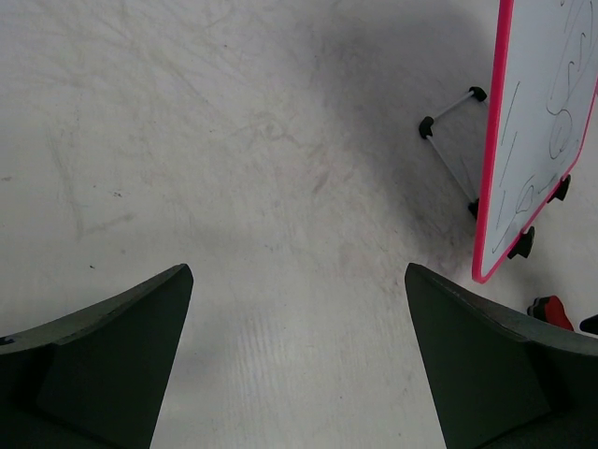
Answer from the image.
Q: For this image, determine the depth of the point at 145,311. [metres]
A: The point at 145,311 sits about 0.106 metres away.
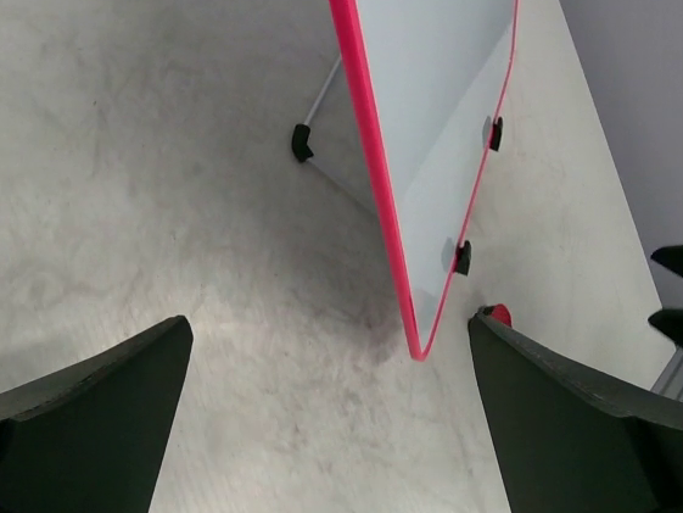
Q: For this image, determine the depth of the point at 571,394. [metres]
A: The point at 571,394 sits about 0.087 metres away.
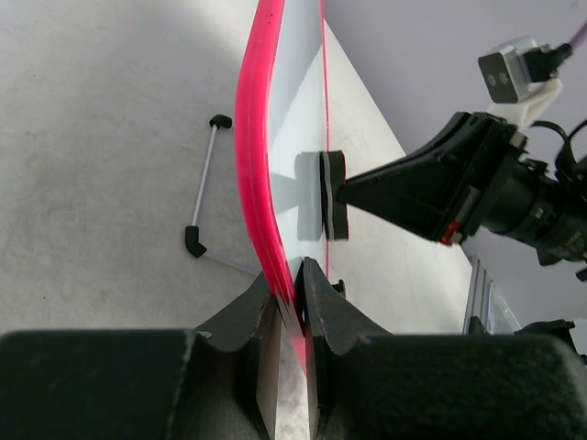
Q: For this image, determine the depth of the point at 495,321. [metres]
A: The point at 495,321 sits about 0.734 metres away.
